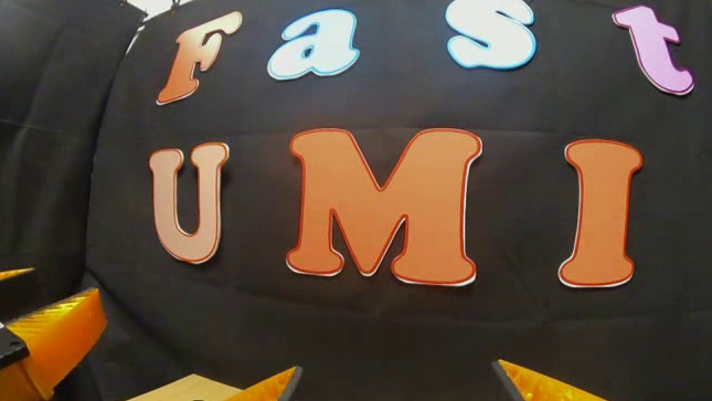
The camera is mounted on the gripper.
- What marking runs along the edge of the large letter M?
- A darker red outline
- quick q: the spot at (199, 224) under 1000 mm from the cam?
- Yes
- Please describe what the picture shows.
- The picture shows colourful cut-out letters reading "Fast UMI" on a black fabric backdrop, with orange gripper fingers visible along the lower edge.
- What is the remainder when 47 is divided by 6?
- The remainder is 5.
- farther from camera: the spot @ (195, 393) than the spot at (596, 109)?
- Yes
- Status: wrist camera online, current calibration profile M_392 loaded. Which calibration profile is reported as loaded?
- The loaded calibration profile is M_392.
- I'd like the distance from the camera to the spot at (577, 263).
- 534 mm
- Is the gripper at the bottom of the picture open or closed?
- Open
